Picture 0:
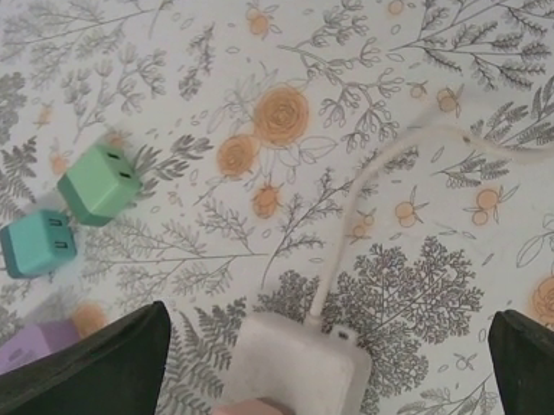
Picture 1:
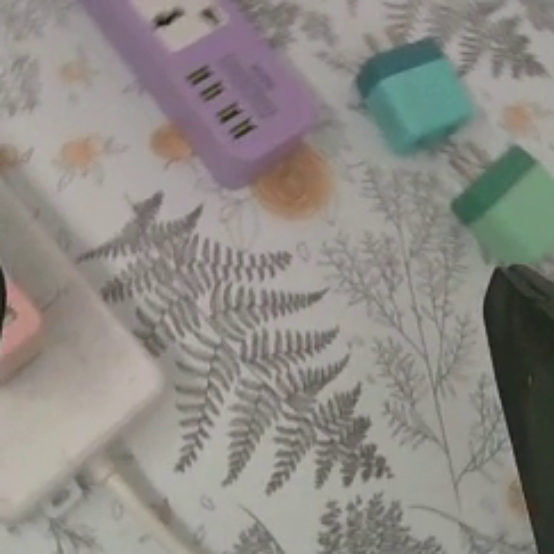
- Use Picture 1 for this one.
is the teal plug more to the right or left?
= right
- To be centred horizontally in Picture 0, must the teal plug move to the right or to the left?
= right
